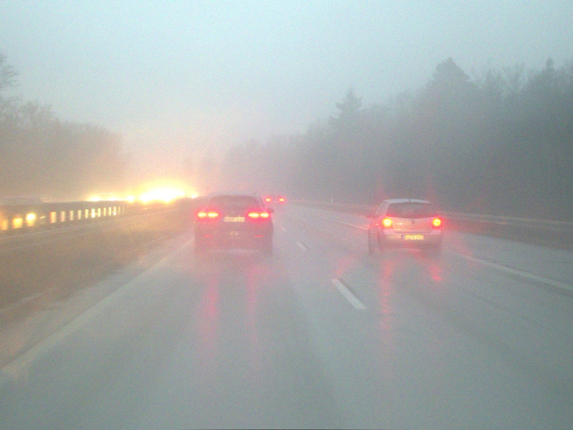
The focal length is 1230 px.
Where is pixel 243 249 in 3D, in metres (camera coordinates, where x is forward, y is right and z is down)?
(27.44, -0.96, 0.77)

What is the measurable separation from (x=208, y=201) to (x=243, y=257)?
4.80 ft

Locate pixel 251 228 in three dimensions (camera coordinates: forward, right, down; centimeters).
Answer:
(2745, -78, 31)

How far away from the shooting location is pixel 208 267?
27.5m

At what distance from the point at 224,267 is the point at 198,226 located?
1101 mm

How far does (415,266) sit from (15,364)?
19343mm

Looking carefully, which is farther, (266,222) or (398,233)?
(398,233)

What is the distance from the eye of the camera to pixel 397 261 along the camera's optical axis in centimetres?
2957

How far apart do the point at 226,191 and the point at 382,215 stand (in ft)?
14.6

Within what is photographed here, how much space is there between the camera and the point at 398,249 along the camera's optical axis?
29.6 metres

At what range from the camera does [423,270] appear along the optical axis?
2961 cm

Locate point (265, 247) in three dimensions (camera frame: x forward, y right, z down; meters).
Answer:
(27.46, -0.47, 0.71)

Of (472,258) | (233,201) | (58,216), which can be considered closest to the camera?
(58,216)

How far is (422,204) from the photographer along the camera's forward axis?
29.8m

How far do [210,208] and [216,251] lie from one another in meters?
0.96

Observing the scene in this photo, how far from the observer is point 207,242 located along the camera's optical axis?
90.0ft

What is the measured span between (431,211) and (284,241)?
13.8 ft

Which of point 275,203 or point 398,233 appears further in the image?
point 398,233

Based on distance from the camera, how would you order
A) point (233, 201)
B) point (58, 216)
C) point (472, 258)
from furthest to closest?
point (472, 258) → point (233, 201) → point (58, 216)

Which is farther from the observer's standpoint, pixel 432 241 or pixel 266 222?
pixel 432 241

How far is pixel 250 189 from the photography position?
27395mm

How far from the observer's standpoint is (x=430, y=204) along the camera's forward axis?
29718 millimetres

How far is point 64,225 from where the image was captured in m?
27.0
